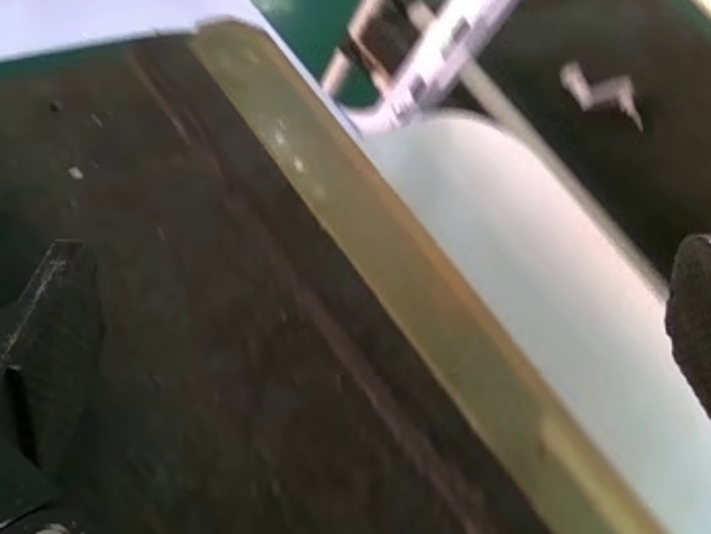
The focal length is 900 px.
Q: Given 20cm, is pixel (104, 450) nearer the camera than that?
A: no
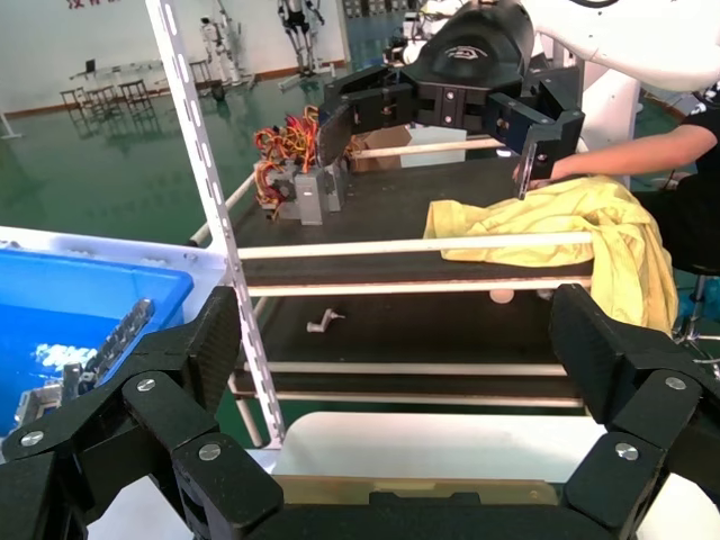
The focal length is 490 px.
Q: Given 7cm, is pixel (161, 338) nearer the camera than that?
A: no
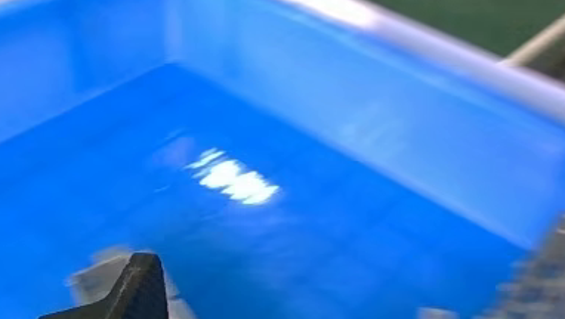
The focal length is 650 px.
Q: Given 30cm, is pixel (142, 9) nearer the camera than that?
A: no
